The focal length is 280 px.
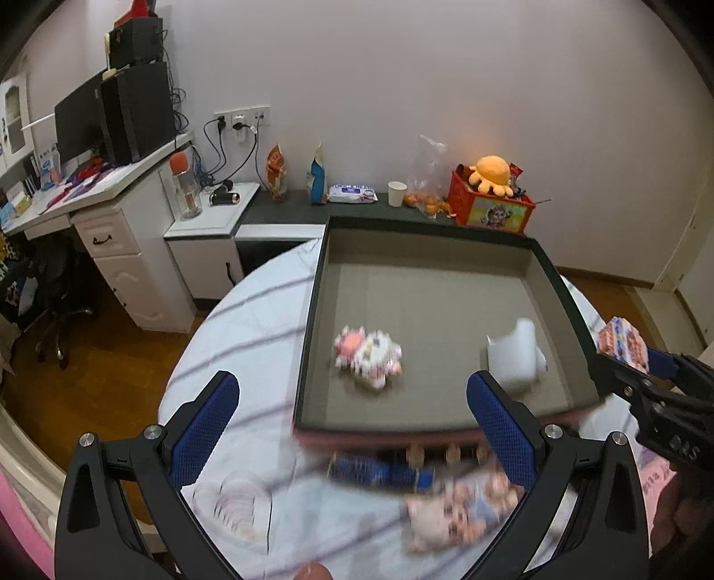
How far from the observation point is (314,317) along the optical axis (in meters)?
0.223

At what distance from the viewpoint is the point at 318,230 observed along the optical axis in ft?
3.013

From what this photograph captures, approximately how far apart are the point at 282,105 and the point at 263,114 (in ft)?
0.271

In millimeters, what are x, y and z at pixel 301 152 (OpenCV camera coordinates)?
(-198, -580, 1012)

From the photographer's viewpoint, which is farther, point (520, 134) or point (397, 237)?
point (520, 134)

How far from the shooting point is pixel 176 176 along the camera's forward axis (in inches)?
30.20

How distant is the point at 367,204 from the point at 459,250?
2.599 ft

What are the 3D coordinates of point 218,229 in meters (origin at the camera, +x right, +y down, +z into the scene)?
(-0.456, -0.222, 0.858)

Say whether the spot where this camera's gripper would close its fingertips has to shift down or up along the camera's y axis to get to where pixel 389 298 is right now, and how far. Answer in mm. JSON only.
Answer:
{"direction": "up", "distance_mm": 29}

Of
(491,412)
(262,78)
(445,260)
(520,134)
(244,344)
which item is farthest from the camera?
(520,134)

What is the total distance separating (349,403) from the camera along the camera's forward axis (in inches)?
8.42

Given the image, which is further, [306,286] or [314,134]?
[314,134]

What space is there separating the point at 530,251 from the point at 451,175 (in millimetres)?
891

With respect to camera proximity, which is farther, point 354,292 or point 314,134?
point 314,134

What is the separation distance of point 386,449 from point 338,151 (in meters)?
1.086

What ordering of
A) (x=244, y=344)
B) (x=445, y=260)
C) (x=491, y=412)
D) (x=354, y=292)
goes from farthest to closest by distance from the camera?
(x=445, y=260), (x=354, y=292), (x=244, y=344), (x=491, y=412)

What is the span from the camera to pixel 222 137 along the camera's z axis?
3.063 feet

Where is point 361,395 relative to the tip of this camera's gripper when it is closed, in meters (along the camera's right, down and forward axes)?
(0.010, 0.051, 0.089)

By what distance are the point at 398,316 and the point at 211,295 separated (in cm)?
104.1

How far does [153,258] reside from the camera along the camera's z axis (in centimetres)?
79.9

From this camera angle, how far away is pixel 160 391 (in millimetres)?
875

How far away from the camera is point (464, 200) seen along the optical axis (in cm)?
94.1

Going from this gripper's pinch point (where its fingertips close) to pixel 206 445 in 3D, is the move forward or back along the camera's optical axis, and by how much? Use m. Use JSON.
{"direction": "back", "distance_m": 0.057}

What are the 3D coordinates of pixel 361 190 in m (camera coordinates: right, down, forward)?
(0.045, -0.425, 1.076)

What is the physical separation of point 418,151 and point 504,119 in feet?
1.406

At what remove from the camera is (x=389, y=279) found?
0.315m

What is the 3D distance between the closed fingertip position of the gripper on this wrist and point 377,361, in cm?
9.0
